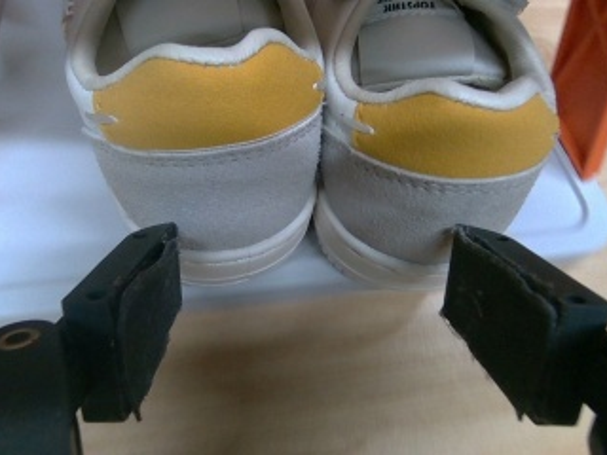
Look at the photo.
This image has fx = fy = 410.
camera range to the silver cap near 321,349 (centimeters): no silver cap in view
